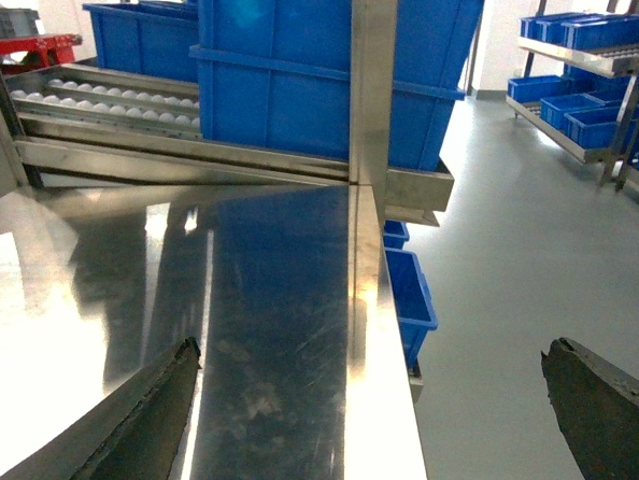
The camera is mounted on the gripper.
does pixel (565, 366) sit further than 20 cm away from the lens No
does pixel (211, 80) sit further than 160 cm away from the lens No
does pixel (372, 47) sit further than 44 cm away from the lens Yes
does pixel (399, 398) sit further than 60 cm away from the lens No
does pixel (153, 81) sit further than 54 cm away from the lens Yes
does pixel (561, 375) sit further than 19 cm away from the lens No
